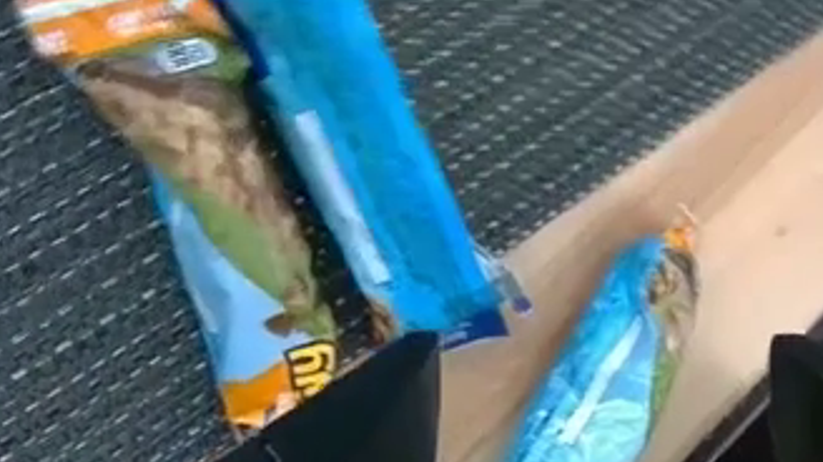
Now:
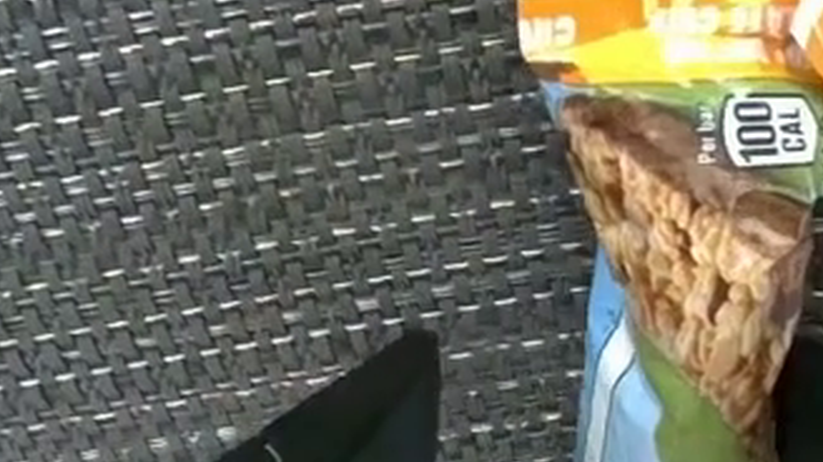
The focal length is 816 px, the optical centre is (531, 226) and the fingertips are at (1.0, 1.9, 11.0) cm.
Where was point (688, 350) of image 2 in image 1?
[188, 170]
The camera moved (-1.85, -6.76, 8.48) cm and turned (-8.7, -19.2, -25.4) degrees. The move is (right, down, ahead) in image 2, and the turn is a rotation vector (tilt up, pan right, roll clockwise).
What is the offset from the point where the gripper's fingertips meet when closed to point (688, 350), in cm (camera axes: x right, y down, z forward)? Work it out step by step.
Match in image 1: (188, 170)
Lens distortion: small
With the camera's turn undone = (188, 170) rotated by (8.7, 19.2, 25.4) degrees = (546, -25)
Parallax in y = -25 - 350 = -375 px
Pixels from centre = -25 - 226 = -251 px
Depth = (focal length * move down - pixels from centre * move ahead) / parallax = (816 * (-6.76) - (-251) * 8.48) / (-375) = (-5516.16 - (-2128.48)) / (-375) = -3387.68 / (-375) = 9.0 cm
Right of the camera = (x - centre x) * depth / focal length = (688 - 531) * 9.0 / 816 = 1.7 cm
Down from the camera = (y - centre y) * depth / focal length = (350 - 226) * 9.0 / 816 = 1.4 cm
From the fingertips = (right, down, depth) - fingertips = (1.7, 1.4, 9.0) - (1.0, 1.9, 11.0) = (0.7, -0.5, -2.0) cm
Between the fingers? maybe
